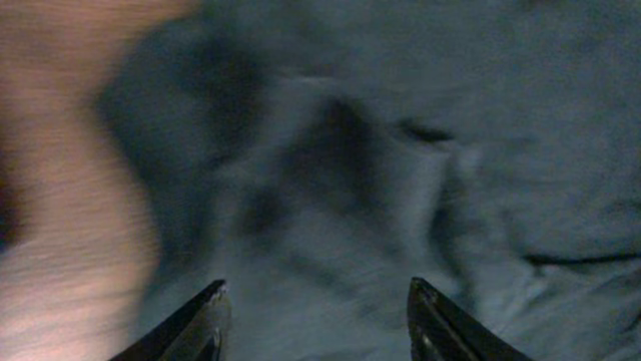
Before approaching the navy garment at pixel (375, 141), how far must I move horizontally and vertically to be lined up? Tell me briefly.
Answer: 0.023 metres right and 0.026 metres up.
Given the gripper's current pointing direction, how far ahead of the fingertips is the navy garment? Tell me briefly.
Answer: Roughly 0.061 metres.
